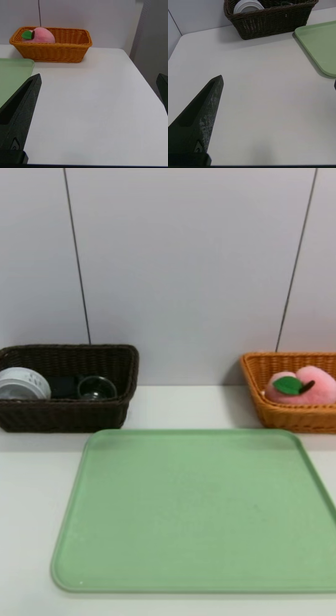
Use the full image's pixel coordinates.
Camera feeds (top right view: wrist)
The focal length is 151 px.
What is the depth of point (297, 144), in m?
0.242
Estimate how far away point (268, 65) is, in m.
0.404
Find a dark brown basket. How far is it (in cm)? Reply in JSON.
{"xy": [272, 22], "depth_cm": 48.0}
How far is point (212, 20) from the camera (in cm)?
61.2
